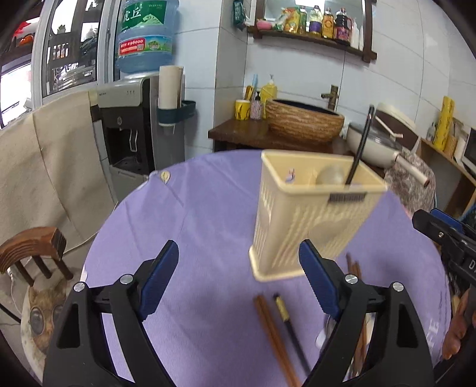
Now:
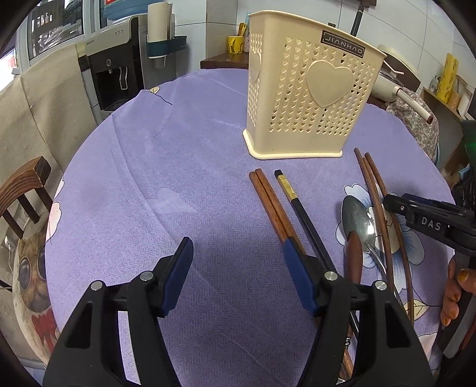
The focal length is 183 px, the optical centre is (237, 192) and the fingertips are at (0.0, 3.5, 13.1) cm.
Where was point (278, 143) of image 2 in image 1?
[278, 270]
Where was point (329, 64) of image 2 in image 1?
[330, 221]
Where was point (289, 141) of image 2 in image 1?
[288, 267]
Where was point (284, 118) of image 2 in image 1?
[285, 257]
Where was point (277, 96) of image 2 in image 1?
[281, 246]
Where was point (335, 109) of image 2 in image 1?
[331, 242]
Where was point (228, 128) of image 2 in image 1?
[236, 244]
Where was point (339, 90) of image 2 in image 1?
[336, 232]
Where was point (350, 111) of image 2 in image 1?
[345, 238]
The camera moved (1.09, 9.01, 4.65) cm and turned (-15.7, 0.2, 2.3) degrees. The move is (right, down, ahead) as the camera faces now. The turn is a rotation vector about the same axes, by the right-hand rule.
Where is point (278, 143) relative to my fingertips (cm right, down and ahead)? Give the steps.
Match in image 1: (278, 270)
Lens distortion: too large to triangulate
Depth by eye: about 19.2 cm
Right of the camera: about 4.4 cm
Down from the camera: about -5.3 cm
Offset = (right, down, depth) - fingertips = (4.4, -5.3, 19.2) - (0.0, 3.5, 13.1) = (4.4, -8.8, 6.1) cm
Between the fingers? no
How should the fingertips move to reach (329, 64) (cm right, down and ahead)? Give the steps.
Match in image 1: (330, 221)
Lens distortion: too large to triangulate
Depth by eye: about 11.8 cm
Right of the camera: about 8.1 cm
Down from the camera: about -11.3 cm
Offset = (right, down, depth) - fingertips = (8.1, -11.3, 11.8) - (0.0, 3.5, 13.1) = (8.1, -14.8, -1.3) cm
Between the fingers? no
